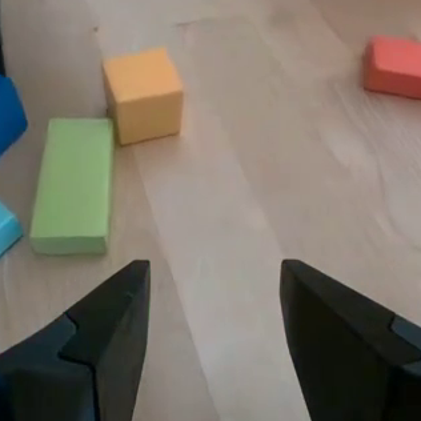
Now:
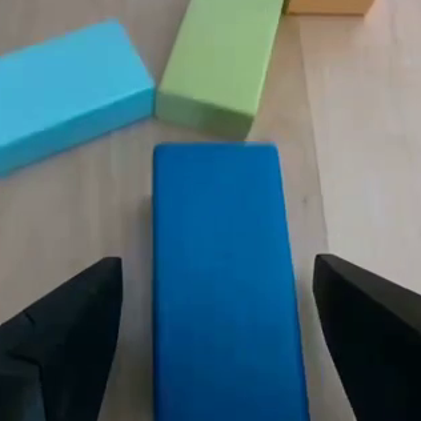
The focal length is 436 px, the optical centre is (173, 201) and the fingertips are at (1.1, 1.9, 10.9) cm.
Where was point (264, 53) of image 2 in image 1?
[103, 187]
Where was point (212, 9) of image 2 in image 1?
[58, 163]
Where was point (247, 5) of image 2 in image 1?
[84, 154]
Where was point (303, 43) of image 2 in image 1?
[138, 163]
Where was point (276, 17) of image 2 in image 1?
[108, 157]
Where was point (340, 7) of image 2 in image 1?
[158, 132]
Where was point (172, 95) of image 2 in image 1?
[40, 237]
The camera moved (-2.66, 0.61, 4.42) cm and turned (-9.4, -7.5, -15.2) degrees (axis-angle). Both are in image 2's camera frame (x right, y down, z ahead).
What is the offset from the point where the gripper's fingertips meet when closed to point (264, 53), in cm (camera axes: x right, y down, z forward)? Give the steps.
In image 1: (103, 187)
Lens distortion: small
Corrected for the turn = (103, 187) rotated by (9.4, 7.5, 15.2) degrees = (175, 105)
Shift in x = 175 - 264 = -89 px
Pixels from centre = 175 - 173 = 2 px
Depth = (focal length × move right - pixels from centre × move ahead) / shift = (436 × (-2.66) - 2 × 4.42) / (-89) = (-1159.76 - 8.84) / (-89) = -1168.6 / (-89) = 13.1 cm
Right of the camera = (x - centre x) × depth / focal length = (264 - 173) × 13.1 / 436 = 2.7 cm
Down from the camera = (y - centre y) × depth / focal length = (53 - 201) × 13.1 / 436 = -4.4 cm
From the fingertips = (right, down, depth) - fingertips = (2.7, -4.4, 13.1) - (1.1, 1.9, 10.9) = (1.6, -6.3, 2.2) cm
Is that point where the fingertips would close? no
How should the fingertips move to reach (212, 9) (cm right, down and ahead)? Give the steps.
In image 1: (58, 163)
Lens distortion: small
Corrected for the turn = (58, 163) rotated by (9.4, 7.5, 15.2) degrees = (138, 70)
Shift in x = 138 - 212 = -74 px
Pixels from centre = 138 - 173 = -35 px
Depth = (focal length × move right - pixels from centre × move ahead) / shift = (436 × (-2.66) - (-35) × 4.42) / (-74) = (-1159.76 - (-154.7)) / (-74) = -1005.06 / (-74) = 13.6 cm
Right of the camera = (x - centre x) × depth / focal length = (212 - 173) × 13.6 / 436 = 1.2 cm
Down from the camera = (y - centre y) × depth / focal length = (9 - 201) × 13.6 / 436 = -6.0 cm
From the fingertips = (right, down, depth) - fingertips = (1.2, -6.0, 13.6) - (1.1, 1.9, 10.9) = (0.1, -7.9, 2.7) cm
Is that point where the fingertips would close? no
